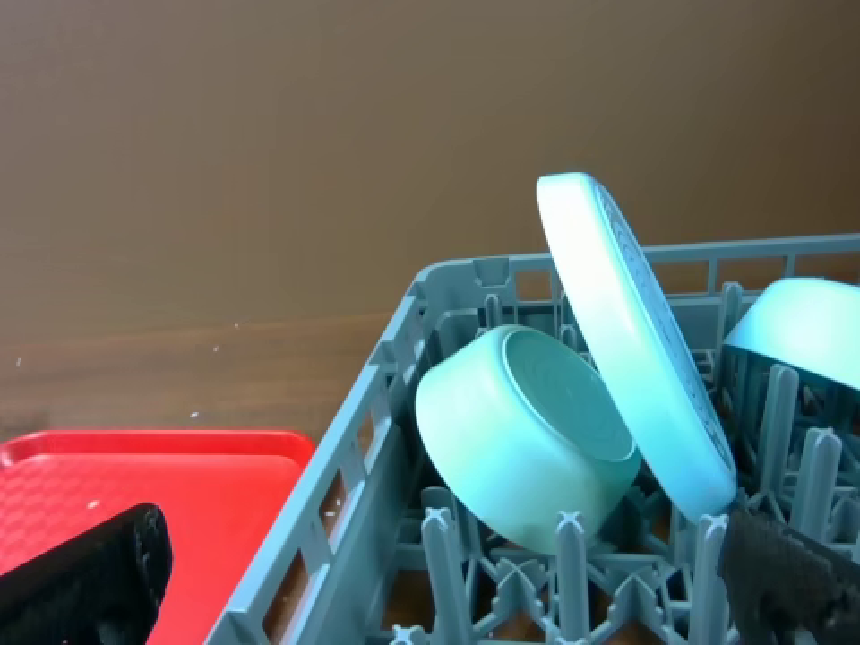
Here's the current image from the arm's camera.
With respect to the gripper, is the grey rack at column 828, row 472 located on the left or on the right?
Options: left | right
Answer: right
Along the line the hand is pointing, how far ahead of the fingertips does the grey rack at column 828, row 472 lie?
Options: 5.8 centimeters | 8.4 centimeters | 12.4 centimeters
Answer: 12.4 centimeters
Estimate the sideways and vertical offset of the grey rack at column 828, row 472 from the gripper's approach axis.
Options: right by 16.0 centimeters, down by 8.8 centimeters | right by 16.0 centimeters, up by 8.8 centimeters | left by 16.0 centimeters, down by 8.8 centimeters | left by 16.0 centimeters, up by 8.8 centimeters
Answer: right by 16.0 centimeters, down by 8.8 centimeters
